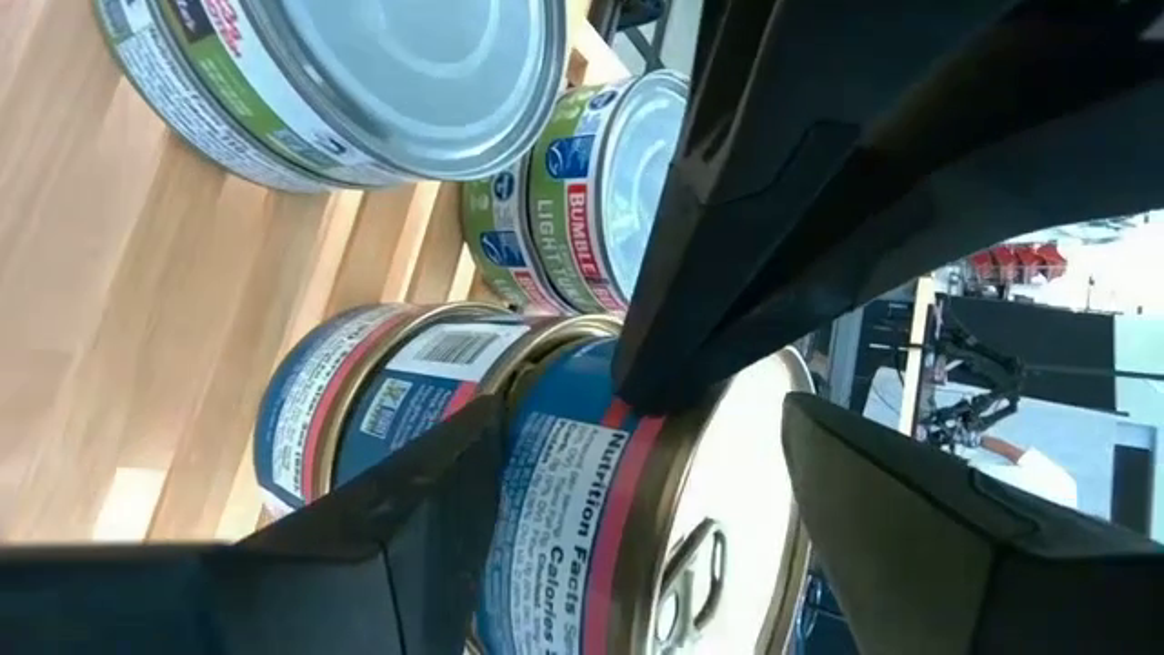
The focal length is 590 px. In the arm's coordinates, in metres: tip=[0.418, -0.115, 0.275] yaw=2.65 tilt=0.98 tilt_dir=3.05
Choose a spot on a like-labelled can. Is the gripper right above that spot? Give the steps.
Like-labelled can: at (355, 410)
Going straight down, the gripper lands at: (635, 429)
Gap right in the picture ≈ -0.015 m
Gap up in the picture ≈ -0.001 m
Picture right, in the arm's axes = (cos(yaw), sin(yaw)) = (cos(2.65), sin(2.65)) = (-0.882, 0.472)
Picture up, in the arm's axes = (-sin(yaw), cos(yaw)) = (-0.472, -0.882)
Move = gap right × picture right + gap up × picture up = -0.015 × (-0.882, 0.472) + (-0.001) × (-0.472, -0.882) = (0.014, -0.006) m
Target = tip + move = (0.418, -0.115) + (0.014, -0.006) = (0.432, -0.121) m
Distance to move = √(0.014² + (-0.006)²) = 0.015 m
Lined up (within 0.02 m)? 0.015 < 0.02, so yes
